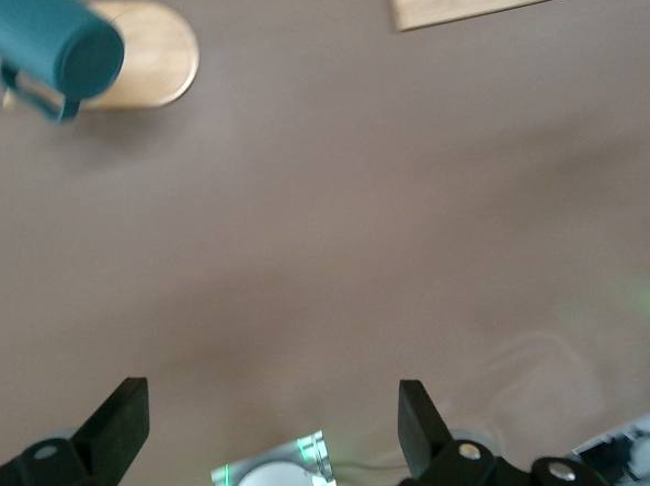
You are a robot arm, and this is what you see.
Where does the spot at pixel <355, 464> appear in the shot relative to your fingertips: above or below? In the shot, the spot at pixel <355, 464> is below the fingertips.
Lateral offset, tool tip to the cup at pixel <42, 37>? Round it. Lining my fingers up with the cup at pixel <42, 37> takes a sideways move of 20 cm left.
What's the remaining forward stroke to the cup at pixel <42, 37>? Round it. Depth-wise, along the approach, the cup at pixel <42, 37> lies in front of the fingers by 19 cm.
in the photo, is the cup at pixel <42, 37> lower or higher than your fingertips In the photo, the cup at pixel <42, 37> appears higher than the fingertips.
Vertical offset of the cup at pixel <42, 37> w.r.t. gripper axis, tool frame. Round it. In the end effector frame, the vertical misalignment between the approach axis and the cup at pixel <42, 37> is 20 cm up.
